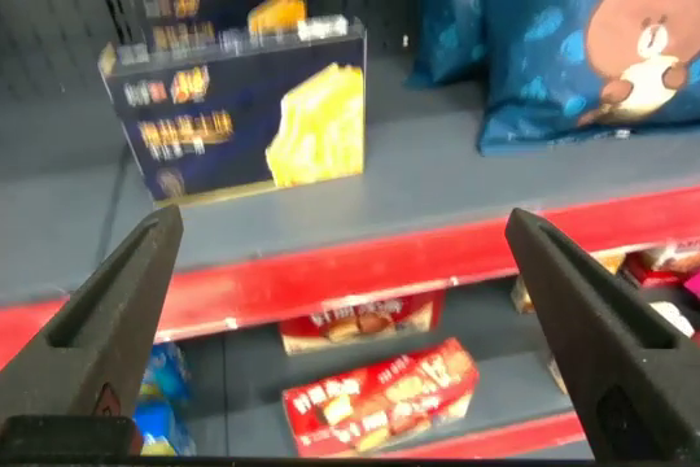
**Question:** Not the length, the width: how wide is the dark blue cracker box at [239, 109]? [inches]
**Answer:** Approx. 4.4 inches.

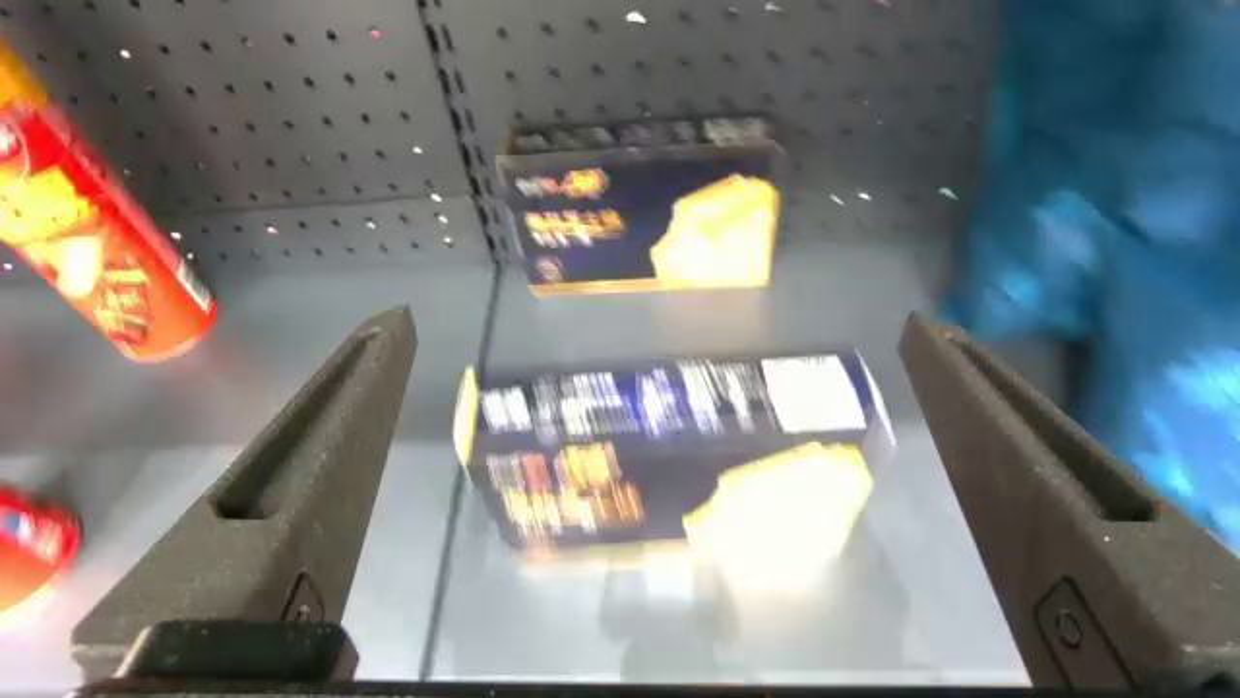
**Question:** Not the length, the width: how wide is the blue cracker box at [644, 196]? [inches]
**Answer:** Approx. 4.6 inches.

